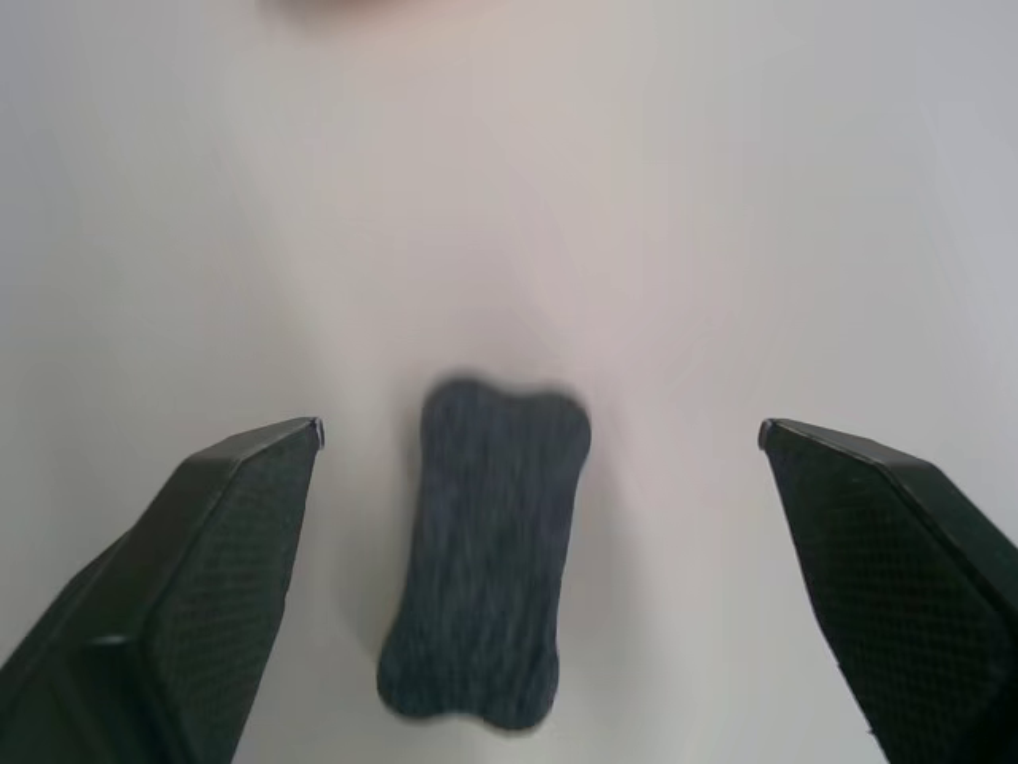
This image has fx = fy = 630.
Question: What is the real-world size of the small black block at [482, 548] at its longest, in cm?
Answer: 6.5 cm

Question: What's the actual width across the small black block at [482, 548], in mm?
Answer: 31 mm

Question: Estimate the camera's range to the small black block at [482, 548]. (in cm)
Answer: 12.5 cm

